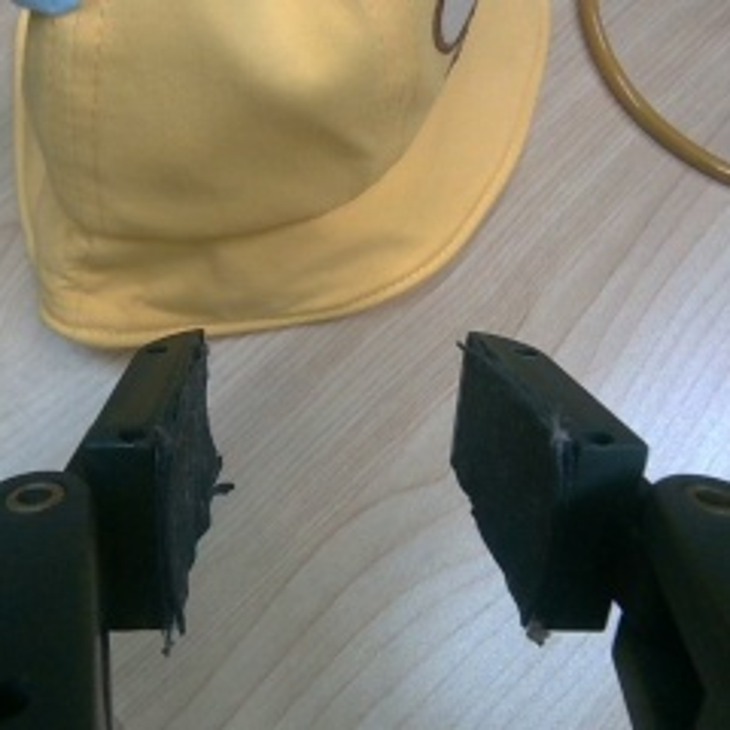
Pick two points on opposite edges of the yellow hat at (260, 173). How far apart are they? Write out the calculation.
True size ≈ 16.2 cm
Edges: (19, 173), (509, 173)
Apparent size = 509 - 19 = 490 px
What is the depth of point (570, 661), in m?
0.189
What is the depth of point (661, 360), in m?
0.207
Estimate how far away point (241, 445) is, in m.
0.207
